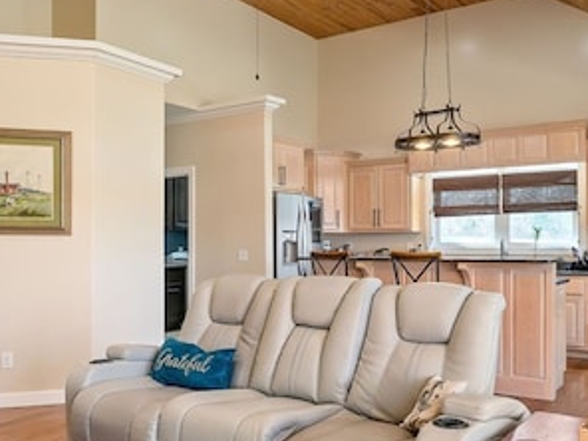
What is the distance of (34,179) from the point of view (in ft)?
15.9

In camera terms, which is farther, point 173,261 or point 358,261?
point 173,261

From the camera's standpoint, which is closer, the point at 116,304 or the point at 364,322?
the point at 364,322

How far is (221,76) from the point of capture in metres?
7.20

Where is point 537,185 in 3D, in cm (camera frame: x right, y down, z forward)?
(279, -39, 692)

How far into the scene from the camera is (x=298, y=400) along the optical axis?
285 cm

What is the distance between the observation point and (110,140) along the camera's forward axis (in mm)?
5148

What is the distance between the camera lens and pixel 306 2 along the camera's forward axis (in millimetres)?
7546

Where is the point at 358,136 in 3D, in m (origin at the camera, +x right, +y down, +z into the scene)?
(0.90, -1.15, 8.44)

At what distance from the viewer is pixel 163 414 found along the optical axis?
8.82 feet

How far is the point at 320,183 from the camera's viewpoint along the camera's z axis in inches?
311

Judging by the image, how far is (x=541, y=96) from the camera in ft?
23.1

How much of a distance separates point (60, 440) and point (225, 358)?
157 centimetres

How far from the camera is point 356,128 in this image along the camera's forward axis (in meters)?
8.47

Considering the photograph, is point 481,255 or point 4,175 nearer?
point 4,175

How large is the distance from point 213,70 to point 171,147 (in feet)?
3.28

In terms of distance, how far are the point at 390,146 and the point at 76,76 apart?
174 inches

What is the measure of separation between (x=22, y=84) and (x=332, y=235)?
463 cm

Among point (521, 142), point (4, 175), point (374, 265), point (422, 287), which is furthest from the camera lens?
point (521, 142)

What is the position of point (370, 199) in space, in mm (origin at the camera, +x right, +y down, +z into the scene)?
(1007, -264, 7969)

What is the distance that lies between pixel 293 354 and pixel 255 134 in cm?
383

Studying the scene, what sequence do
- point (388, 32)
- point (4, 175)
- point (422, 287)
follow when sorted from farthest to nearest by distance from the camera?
point (388, 32), point (4, 175), point (422, 287)

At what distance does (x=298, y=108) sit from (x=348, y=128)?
73 centimetres
